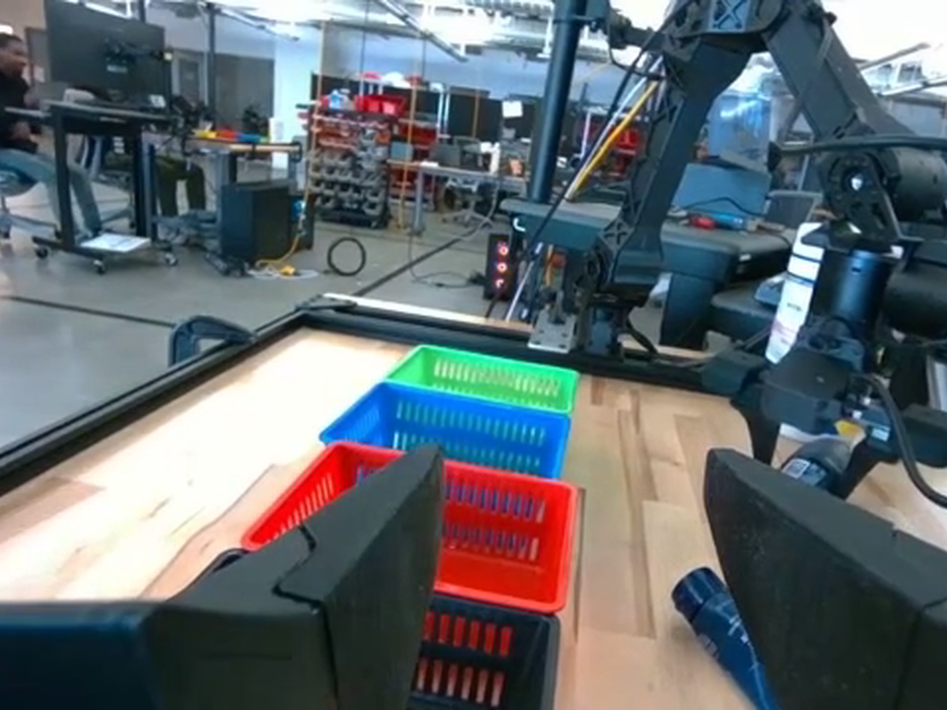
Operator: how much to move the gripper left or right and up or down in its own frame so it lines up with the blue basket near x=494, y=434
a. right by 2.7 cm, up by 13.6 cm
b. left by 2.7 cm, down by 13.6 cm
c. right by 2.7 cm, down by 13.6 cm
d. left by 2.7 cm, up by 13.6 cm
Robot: b
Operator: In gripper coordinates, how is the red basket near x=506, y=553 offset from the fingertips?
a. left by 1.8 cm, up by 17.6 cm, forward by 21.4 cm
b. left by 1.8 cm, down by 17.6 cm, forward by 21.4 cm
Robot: b
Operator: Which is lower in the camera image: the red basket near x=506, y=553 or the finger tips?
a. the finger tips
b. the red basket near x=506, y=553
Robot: b
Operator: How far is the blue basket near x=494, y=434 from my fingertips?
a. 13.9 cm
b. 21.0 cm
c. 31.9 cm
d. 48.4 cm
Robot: c
